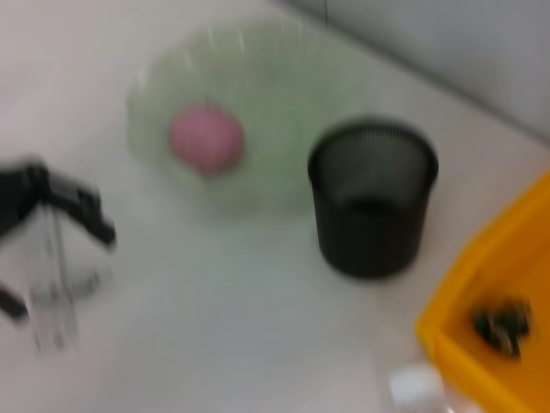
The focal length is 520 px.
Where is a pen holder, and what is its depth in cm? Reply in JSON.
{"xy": [371, 199], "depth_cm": 41.8}
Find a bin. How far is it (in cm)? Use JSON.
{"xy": [481, 343], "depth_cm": 35.1}
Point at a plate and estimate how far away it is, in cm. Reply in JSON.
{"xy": [257, 113], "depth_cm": 51.8}
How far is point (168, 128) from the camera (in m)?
0.483
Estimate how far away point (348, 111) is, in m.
0.463
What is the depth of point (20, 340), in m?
0.404
